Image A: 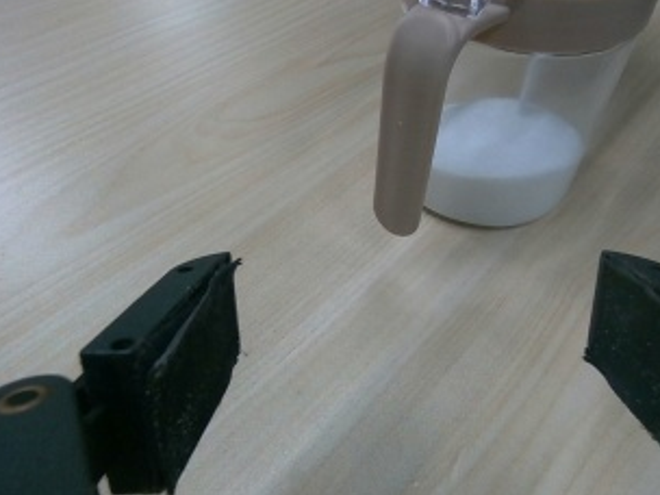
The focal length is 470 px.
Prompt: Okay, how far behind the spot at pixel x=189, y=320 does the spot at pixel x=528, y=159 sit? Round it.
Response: 3 in

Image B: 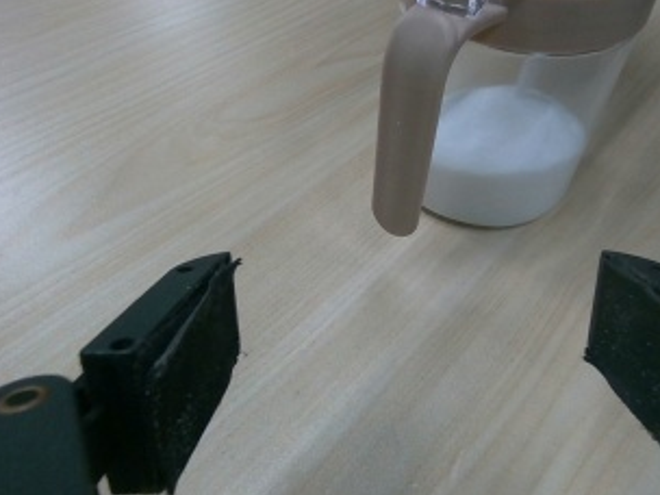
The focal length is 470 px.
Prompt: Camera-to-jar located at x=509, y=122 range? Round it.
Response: 6 in

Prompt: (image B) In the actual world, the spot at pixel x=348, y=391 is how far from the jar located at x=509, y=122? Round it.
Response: 4 in

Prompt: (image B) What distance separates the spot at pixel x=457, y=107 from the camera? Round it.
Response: 6 in

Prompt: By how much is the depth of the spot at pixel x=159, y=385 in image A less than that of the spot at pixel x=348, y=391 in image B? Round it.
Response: 3 in

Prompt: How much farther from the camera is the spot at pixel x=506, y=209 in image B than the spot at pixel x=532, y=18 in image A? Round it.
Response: 2 in

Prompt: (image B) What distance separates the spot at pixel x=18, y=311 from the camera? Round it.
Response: 7 in

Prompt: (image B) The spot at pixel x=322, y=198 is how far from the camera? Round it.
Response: 8 in

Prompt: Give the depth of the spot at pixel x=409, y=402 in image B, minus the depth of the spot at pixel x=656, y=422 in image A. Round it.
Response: 3 in

